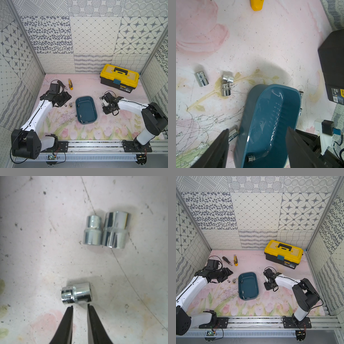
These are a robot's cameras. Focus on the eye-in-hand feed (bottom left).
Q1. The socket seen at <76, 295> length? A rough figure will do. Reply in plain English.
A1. Lengthwise, the socket seen at <76, 295> comes in at around 3cm.

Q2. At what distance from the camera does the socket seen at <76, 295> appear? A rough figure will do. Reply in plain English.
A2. The socket seen at <76, 295> is at a depth of 10cm.

